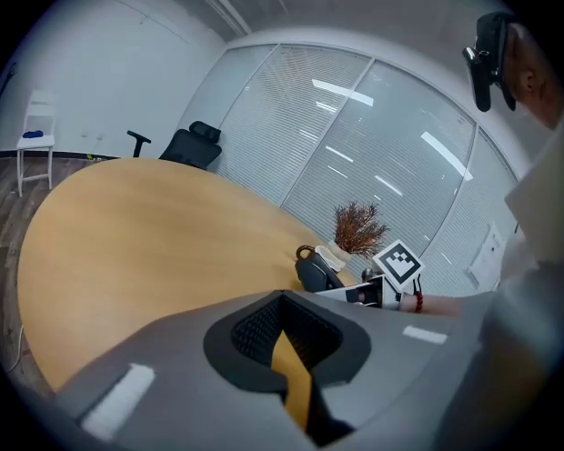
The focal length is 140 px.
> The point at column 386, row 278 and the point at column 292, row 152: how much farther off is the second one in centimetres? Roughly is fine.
Around 85 centimeters
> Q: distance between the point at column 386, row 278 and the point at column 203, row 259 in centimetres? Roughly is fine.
Around 29 centimeters
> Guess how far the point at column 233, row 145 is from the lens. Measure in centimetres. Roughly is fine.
Around 121 centimeters
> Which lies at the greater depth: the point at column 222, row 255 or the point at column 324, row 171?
The point at column 324, row 171
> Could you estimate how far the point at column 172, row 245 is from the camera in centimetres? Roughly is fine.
Around 20 centimeters
